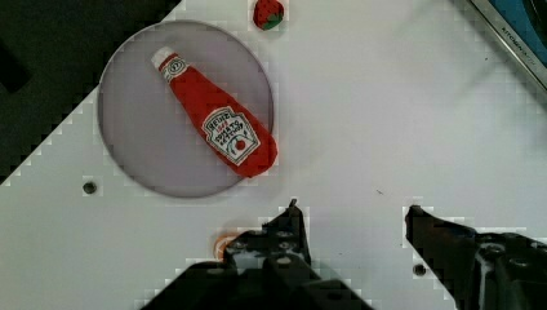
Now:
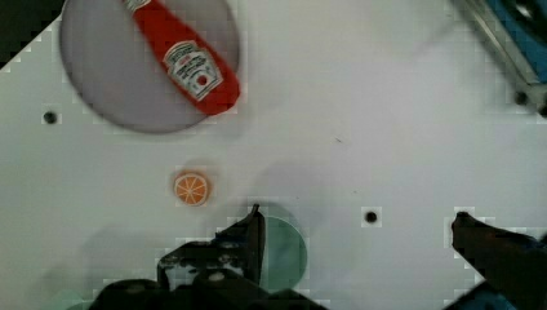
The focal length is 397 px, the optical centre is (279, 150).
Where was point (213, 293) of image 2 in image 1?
on the gripper
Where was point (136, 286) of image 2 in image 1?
on the gripper
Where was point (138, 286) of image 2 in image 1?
on the gripper
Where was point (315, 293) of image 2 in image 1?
hidden
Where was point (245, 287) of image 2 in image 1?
on the gripper
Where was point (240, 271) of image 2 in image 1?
on the gripper
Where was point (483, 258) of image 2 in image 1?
on the gripper
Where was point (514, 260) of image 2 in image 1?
on the gripper
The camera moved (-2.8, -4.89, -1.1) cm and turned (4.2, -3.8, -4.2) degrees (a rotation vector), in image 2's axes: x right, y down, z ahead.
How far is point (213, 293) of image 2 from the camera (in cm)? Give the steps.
Same point in image 1: it moves with the camera, so can't triangulate
Estimated depth: about 9.3 cm
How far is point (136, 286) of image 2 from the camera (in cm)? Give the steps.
Same point in image 1: it moves with the camera, so can't triangulate
Estimated depth: about 9.4 cm
